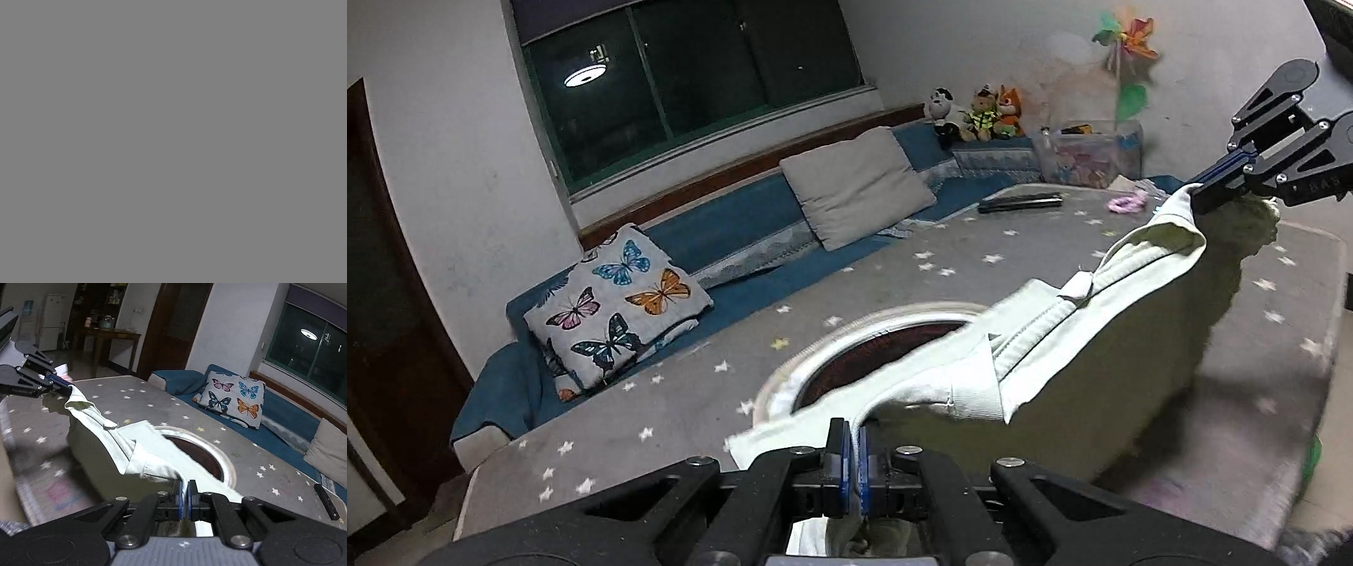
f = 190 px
viewer distance to the surface at column 305, row 303:
180.2cm
dist the heater at column 204, row 455 to the remote at column 325, row 501:
45.3cm
distance from camera to the remote at column 325, row 501:
44.2cm
greater camera distance (the heater at column 204, row 455, the surface at column 76, row 482):
the heater at column 204, row 455
